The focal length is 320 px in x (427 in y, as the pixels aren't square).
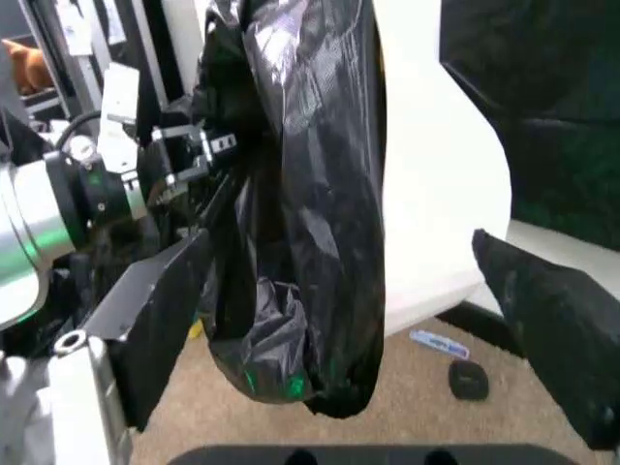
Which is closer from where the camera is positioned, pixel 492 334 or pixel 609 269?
pixel 609 269

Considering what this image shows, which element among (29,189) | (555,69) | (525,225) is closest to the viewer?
(29,189)

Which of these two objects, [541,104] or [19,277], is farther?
[541,104]

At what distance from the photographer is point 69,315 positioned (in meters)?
0.661

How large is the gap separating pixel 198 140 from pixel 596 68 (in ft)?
1.396

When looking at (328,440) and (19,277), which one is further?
(328,440)

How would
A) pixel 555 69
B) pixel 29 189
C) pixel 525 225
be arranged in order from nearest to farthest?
pixel 29 189, pixel 555 69, pixel 525 225

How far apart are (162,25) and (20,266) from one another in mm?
1092

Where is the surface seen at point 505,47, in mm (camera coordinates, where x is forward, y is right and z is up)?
(384, 247, 175)

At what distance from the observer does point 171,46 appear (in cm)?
115.1

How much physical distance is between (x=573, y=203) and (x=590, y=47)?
13.8cm

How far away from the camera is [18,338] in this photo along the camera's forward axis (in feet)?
2.208

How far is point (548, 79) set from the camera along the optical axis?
1.205 feet

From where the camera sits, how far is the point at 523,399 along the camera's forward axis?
49.0 centimetres

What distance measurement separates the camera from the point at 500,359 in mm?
545

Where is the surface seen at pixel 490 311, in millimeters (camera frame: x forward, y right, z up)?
(552, 328, -99)

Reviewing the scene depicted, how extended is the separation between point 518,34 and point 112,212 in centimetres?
46.6

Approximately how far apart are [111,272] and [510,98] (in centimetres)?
77.2

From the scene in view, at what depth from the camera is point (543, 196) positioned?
0.412 m

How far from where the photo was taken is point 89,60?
0.973 m

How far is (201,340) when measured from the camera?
2.225 feet

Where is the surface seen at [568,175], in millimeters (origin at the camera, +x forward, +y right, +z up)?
(386, 328, 57)

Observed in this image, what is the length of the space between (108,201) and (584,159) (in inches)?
20.31
